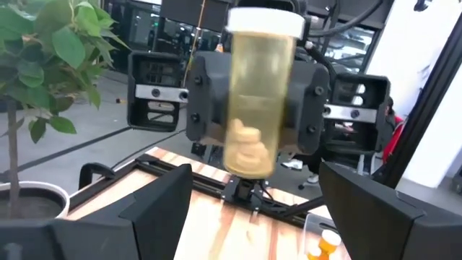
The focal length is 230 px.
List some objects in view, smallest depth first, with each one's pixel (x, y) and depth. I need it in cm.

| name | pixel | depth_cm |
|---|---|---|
| green potted plant | [52, 52] | 23.5 |
| white plant pot | [54, 188] | 40.7 |
| clear plastic bin | [315, 224] | 64.9 |

